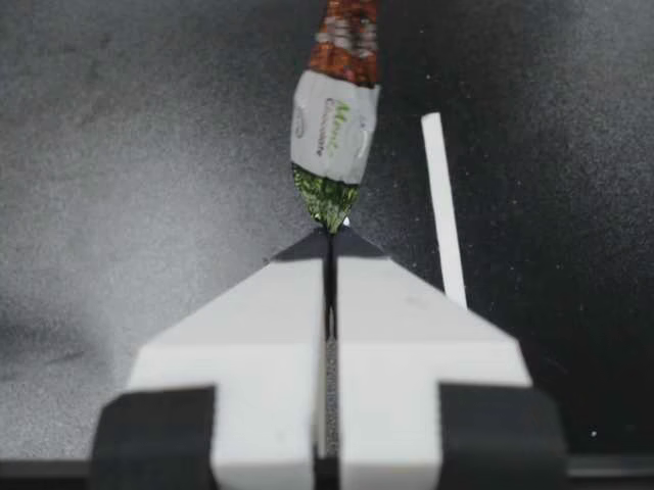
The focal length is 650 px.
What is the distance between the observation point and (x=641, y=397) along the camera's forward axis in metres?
0.278

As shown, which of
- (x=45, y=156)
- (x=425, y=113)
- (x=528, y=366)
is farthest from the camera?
(x=45, y=156)

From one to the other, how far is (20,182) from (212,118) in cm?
11.8

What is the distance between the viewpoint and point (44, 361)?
34.5 cm

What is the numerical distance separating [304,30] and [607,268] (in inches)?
7.78

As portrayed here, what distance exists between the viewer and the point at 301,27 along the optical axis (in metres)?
0.353

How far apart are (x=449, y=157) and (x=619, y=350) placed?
0.118 meters

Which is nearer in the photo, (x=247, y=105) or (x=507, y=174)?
(x=507, y=174)

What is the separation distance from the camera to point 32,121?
1.241ft

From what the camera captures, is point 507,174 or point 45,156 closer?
point 507,174

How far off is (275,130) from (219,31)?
71mm

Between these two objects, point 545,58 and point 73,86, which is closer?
point 545,58

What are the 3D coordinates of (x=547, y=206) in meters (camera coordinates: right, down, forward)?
(0.104, -0.022, 0.304)

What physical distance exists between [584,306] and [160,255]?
21.0 centimetres

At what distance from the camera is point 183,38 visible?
36.8cm

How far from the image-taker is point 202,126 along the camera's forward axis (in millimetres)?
353

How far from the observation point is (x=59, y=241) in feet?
1.174

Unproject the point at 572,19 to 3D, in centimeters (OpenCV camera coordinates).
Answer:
(12.3, -11.6, 32.0)

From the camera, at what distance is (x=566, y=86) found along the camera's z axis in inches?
12.36

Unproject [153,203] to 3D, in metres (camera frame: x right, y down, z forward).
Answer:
(-0.091, -0.027, 0.350)

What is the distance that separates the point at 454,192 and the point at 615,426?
12.6cm

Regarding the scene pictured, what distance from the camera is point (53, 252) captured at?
35.7 centimetres

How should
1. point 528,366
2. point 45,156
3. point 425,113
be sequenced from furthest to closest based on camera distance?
point 45,156
point 425,113
point 528,366
